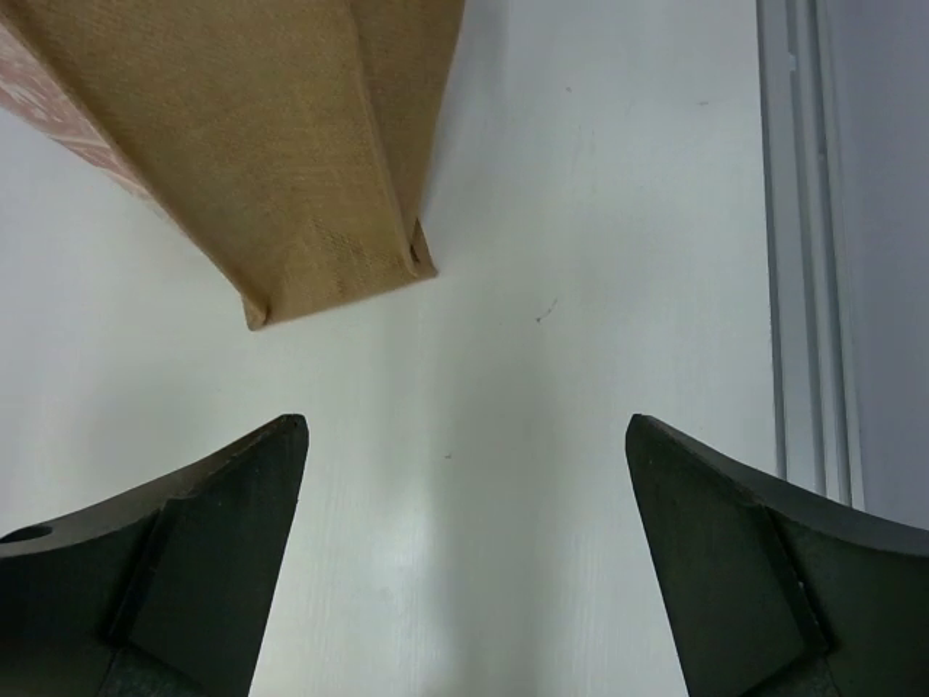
Question: If the end effector travels 6.8 centimeters straight along where it's pointed, does it stop short of the bag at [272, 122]? Write 1 for yes and 0 for no.
Answer: 1

Question: What lateral correction lines the TCP up with the bag? I need it in cm.
Answer: left 8.7

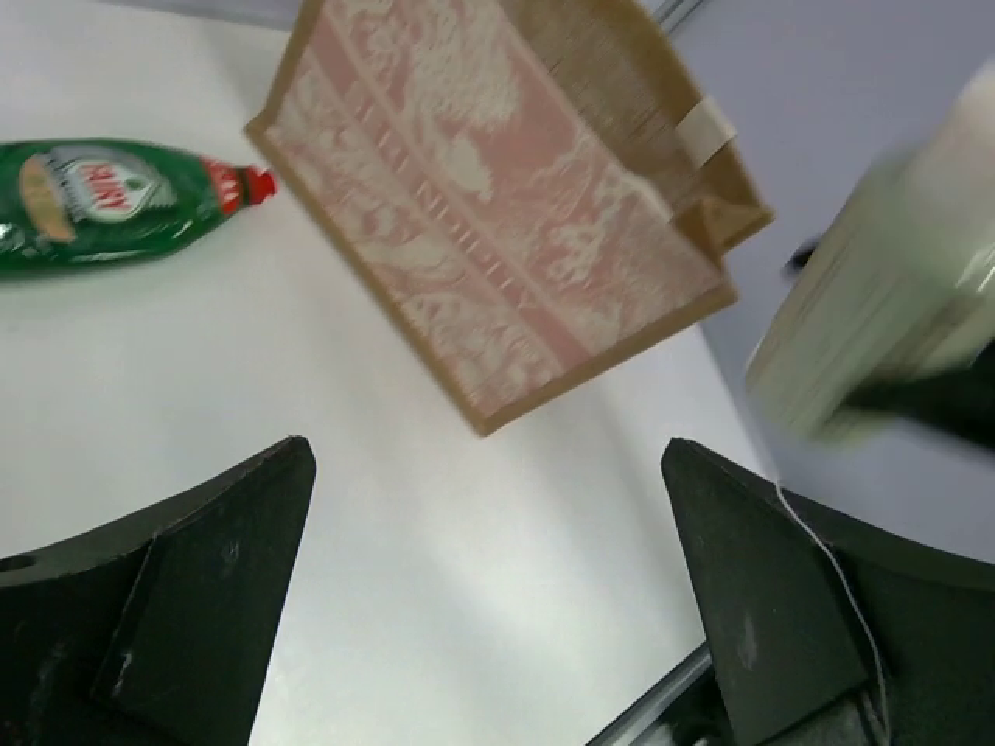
Question: If the end effector travels 66 centimeters straight along where it's pointed, does it stop short of the bag at [495, 156]? Write 1 for yes and 0 for no.
Answer: 0

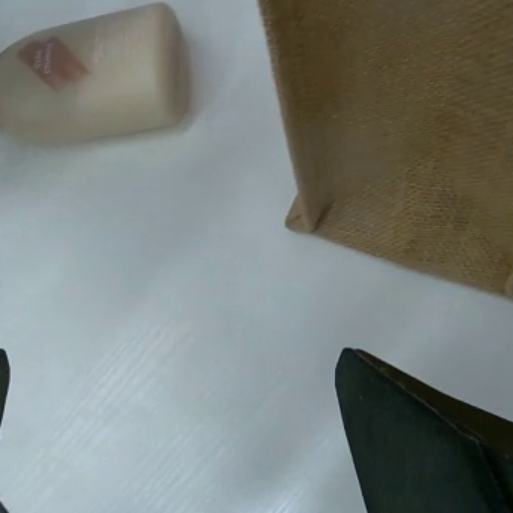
Question: If the end effector travels 50 centimeters straight along where it's pointed, does it stop short of the beige pump bottle at [105, 75]? Write 1 for yes and 0 for no.
Answer: 0

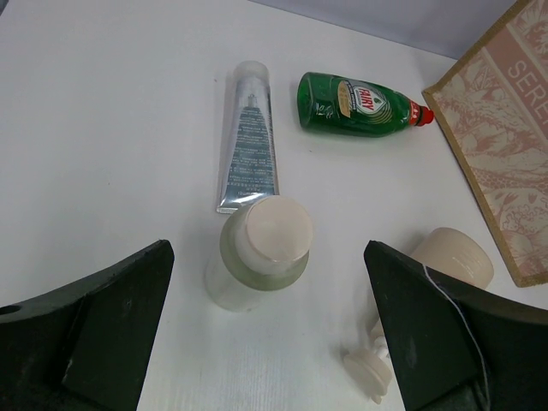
Question: If the end effector travels 10 centimeters straight along where it's pointed, does it stop short of the silvery-white tube at [250, 175]? Write 1 for yes and 0 for no.
Answer: 1

